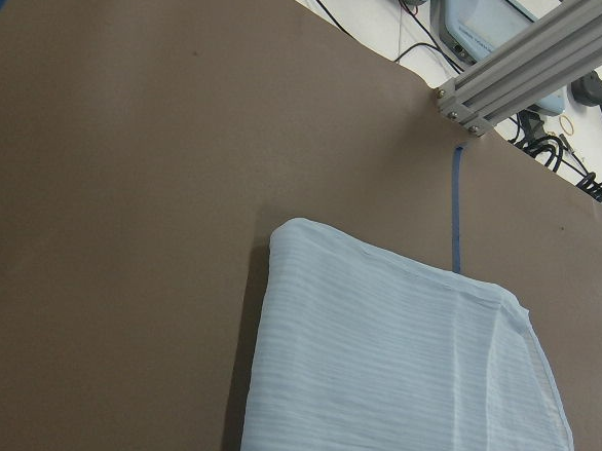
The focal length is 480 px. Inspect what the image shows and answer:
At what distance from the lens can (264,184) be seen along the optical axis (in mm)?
349

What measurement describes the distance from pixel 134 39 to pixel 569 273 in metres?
0.506

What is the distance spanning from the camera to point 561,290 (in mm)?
523

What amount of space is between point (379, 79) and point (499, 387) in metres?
0.302

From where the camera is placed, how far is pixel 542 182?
580 mm

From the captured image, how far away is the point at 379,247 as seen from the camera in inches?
15.51

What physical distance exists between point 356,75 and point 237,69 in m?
0.130

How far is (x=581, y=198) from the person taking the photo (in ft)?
2.042

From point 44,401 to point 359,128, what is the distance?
0.314m

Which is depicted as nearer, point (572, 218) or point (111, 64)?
point (111, 64)

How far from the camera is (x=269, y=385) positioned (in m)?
0.294

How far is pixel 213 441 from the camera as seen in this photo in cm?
27.0

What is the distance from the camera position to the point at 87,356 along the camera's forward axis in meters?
0.248

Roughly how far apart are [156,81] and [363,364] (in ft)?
0.802

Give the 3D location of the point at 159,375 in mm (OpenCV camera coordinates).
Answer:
(-79, 83, 265)

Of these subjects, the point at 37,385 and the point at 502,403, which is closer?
the point at 37,385

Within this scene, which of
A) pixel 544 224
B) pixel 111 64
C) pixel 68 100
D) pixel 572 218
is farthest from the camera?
pixel 572 218

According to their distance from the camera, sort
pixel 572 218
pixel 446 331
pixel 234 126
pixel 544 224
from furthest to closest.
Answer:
pixel 572 218 → pixel 544 224 → pixel 446 331 → pixel 234 126

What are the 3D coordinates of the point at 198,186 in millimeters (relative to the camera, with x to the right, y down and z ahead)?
(-68, -26, 318)

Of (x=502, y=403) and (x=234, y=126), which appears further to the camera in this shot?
(x=502, y=403)

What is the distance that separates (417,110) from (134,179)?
30.2 centimetres

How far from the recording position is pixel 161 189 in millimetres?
302

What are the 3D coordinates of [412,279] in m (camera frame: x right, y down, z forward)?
(0.093, 0.045, 0.400)
